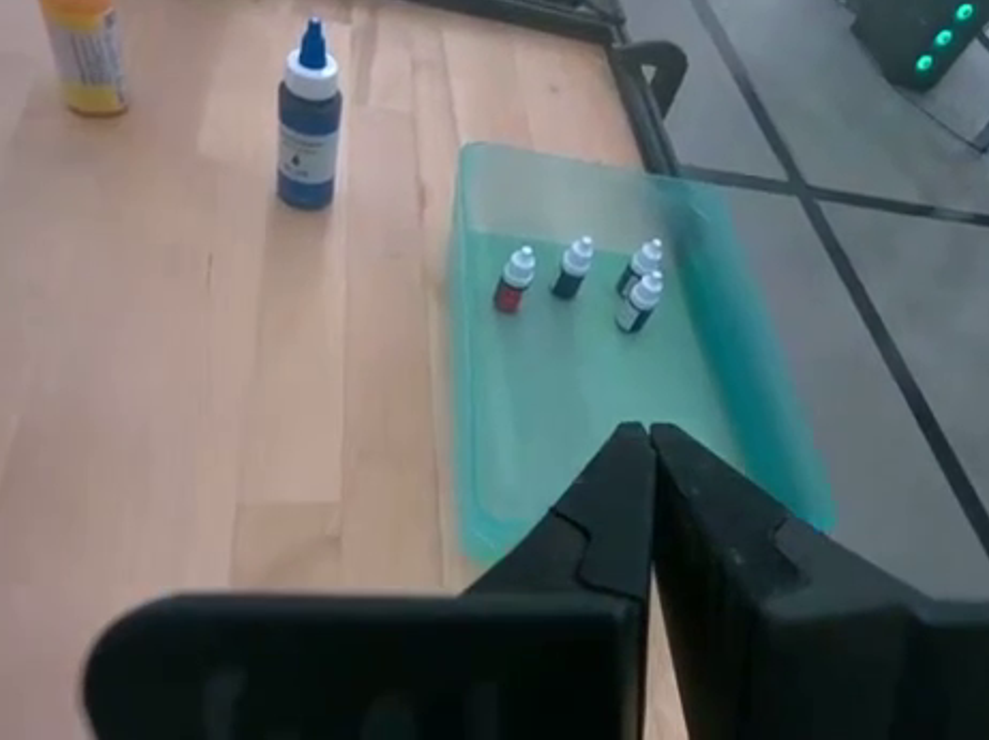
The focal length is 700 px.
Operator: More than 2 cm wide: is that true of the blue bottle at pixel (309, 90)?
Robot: yes
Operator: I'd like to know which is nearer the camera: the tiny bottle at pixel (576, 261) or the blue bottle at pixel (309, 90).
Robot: blue bottle
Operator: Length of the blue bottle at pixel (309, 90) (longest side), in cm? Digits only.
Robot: 11.4
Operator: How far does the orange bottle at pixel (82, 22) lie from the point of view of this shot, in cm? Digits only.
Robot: 38.5
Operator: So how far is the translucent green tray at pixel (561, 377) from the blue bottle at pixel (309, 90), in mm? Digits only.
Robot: 217
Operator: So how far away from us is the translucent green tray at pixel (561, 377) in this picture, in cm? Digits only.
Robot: 42.7
